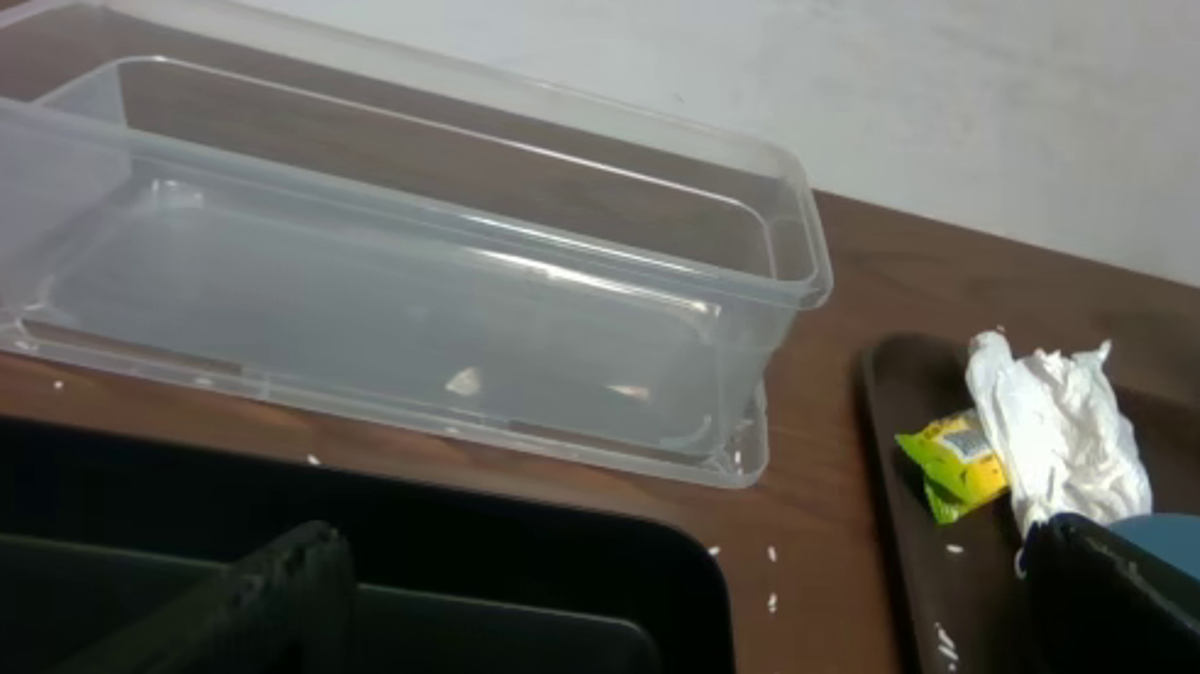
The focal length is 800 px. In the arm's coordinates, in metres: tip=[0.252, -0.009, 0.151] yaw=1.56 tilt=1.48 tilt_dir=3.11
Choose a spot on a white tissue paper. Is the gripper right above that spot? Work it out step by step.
White tissue paper: pixel (1057, 428)
Going straight down, the gripper lands: below the picture
Gap right in the picture ≈ 0.210 m
Gap up in the picture ≈ 0.208 m
Picture right, in the arm's axes = (cos(yaw), sin(yaw)) = (cos(1.56), sin(1.56)) = (0.011, 1.000)
Picture up, in the arm's axes = (-sin(yaw), cos(yaw)) = (-1.000, 0.011)
Move = gap right * picture right + gap up * picture up = 0.210 * (0.011, 1.000) + 0.208 * (-1.000, 0.011) = (-0.206, 0.212) m
Goal = tip + move = (0.252, -0.009) + (-0.206, 0.212) = (0.046, 0.203) m
Distance to move = sqrt((-0.206)^2 + 0.212^2) = 0.296 m
Lined up (within 0.02 m)? 0.296 >= 0.02, so no
